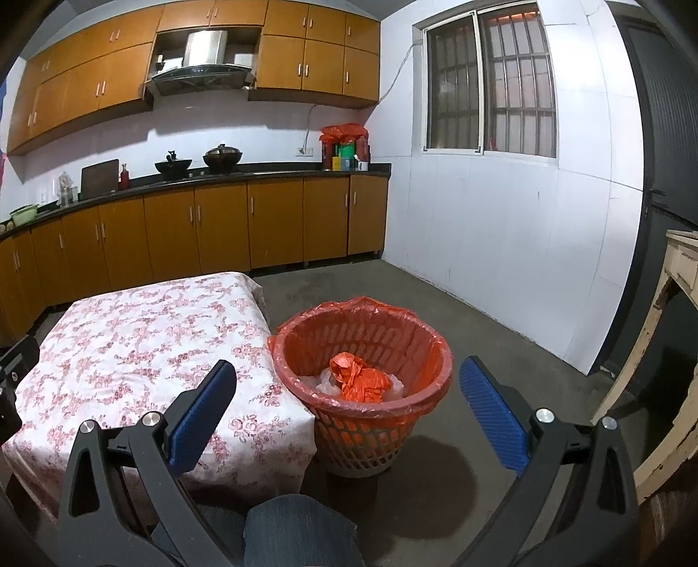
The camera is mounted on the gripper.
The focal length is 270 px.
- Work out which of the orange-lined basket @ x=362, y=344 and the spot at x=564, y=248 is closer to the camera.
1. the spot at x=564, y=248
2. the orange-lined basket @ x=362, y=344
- 2. the orange-lined basket @ x=362, y=344
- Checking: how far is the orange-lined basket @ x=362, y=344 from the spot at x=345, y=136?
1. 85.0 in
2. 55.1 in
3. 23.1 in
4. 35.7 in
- 1. 85.0 in
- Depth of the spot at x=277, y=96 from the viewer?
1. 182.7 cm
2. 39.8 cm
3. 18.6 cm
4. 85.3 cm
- 1. 182.7 cm
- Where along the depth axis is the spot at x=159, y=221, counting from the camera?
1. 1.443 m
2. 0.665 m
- 1. 1.443 m
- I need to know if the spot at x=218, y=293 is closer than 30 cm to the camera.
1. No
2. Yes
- 1. No
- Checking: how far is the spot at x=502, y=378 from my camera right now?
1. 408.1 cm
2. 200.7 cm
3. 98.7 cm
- 3. 98.7 cm
